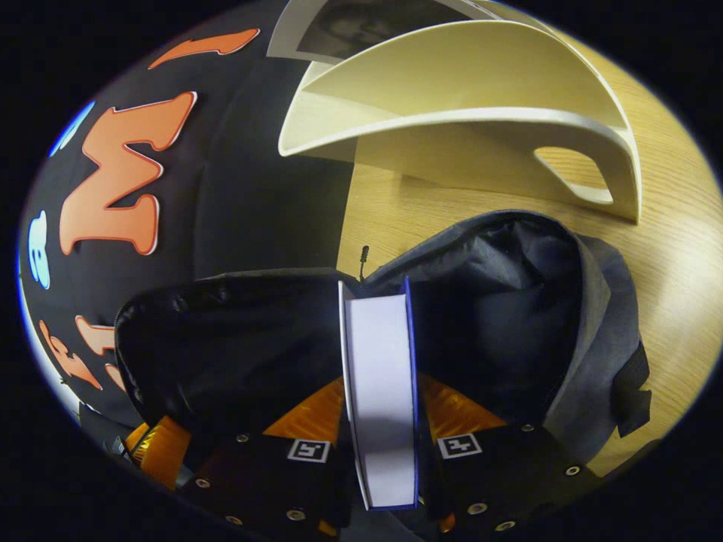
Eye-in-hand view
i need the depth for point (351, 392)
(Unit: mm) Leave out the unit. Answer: 100
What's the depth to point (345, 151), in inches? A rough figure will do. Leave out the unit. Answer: 6
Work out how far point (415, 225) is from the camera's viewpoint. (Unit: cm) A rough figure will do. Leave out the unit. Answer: 29
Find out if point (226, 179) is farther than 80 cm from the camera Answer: no
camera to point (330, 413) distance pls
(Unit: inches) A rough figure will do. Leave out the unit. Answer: 4
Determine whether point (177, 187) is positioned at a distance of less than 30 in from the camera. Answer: yes
